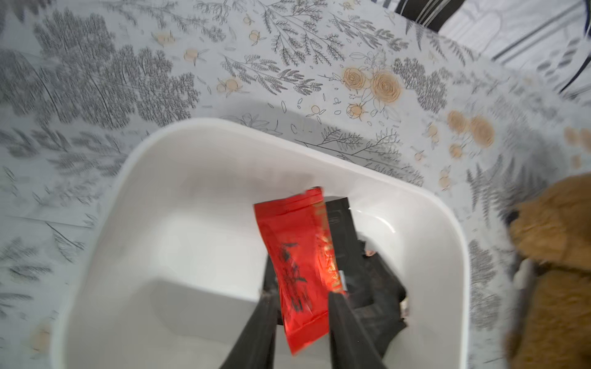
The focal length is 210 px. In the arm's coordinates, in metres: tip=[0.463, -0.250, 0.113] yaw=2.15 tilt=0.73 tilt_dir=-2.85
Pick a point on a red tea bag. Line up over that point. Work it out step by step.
Red tea bag: pixel (297, 255)
Where the gripper would land: (279, 279)
Gap right in the picture ≈ 0.013 m
Gap up in the picture ≈ 0.015 m
Picture right, in the arm's axes = (cos(yaw), sin(yaw)) = (cos(2.15), sin(2.15)) = (-0.547, 0.837)
Picture up, in the arm's axes = (-sin(yaw), cos(yaw)) = (-0.837, -0.547)
Move = gap right × picture right + gap up × picture up = 0.013 × (-0.547, 0.837) + 0.015 × (-0.837, -0.547) = (-0.020, 0.003) m
Target = tip + move = (0.463, -0.250) + (-0.020, 0.003) = (0.443, -0.247) m
Length of the move = √((-0.020)² + 0.003²) = 0.02022 m
Already lined up (within 0.02 m)? 0.02022 ≥ 0.02, so no
